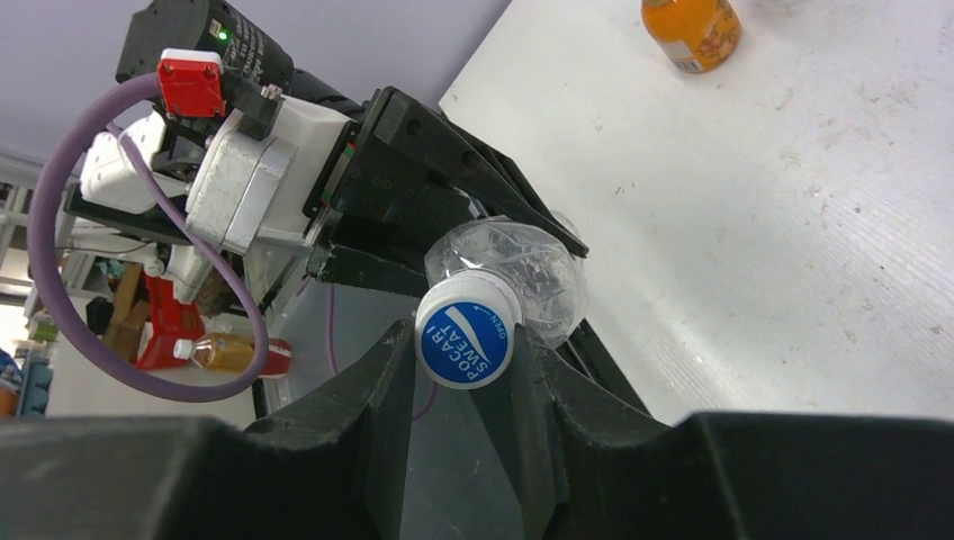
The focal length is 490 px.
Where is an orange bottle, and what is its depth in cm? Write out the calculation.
Pixel: (693, 27)
Edge pixels: (651, 36), (739, 36)
Span in the image = 739 - 651 = 88 px
Actual span ≈ 8.1 cm
Distance from the camera = focal length × actual span / span in the image = 490 × 8.1 / 88 = 45.1 cm
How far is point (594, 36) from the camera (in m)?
0.57
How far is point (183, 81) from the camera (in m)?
0.16
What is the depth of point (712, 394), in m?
0.39
